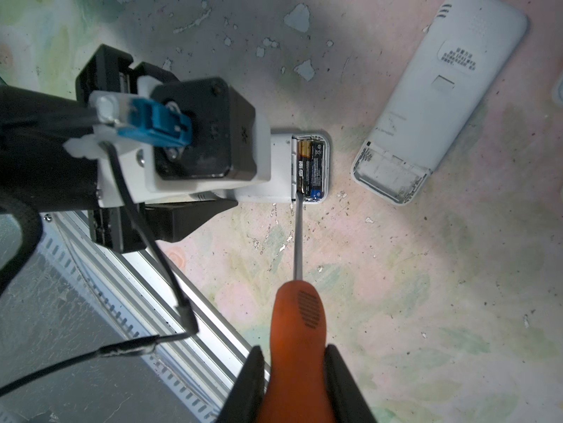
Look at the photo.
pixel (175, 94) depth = 8.5 cm
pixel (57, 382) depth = 36.3 cm
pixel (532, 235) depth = 17.6 cm
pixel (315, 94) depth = 20.0 cm
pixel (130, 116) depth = 6.7 cm
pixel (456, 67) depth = 15.9 cm
